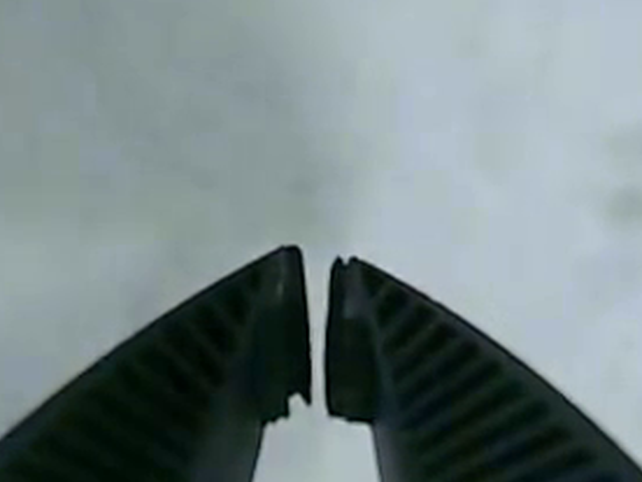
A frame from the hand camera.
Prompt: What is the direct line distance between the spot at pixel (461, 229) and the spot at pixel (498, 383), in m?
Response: about 0.03 m

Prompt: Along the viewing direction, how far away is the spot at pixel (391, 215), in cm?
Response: about 13 cm

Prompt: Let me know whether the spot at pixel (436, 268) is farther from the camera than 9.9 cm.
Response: yes

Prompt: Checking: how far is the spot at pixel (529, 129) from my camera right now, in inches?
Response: about 5 in

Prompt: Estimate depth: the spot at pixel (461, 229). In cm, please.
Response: about 13 cm

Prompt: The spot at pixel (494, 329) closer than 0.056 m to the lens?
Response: no

